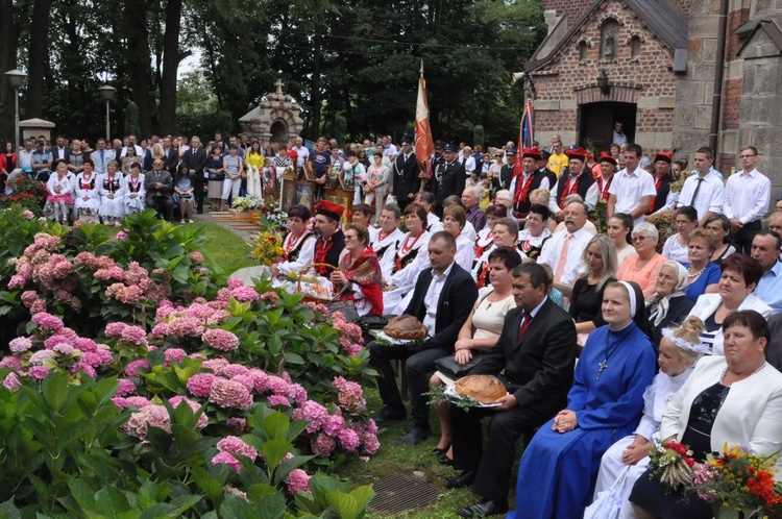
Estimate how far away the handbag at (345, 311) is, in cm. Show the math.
Opposite edges: (328, 304), (358, 320)
True span ≈ 32.4 cm
Span in the image = sqrt((358 - 328)^2 + (320 - 304)^2) = 34 px
Focal length ≈ 900 px
Depth = focal length * true span / span in the image = 900 * 32.4 / 34 = 857.6 cm
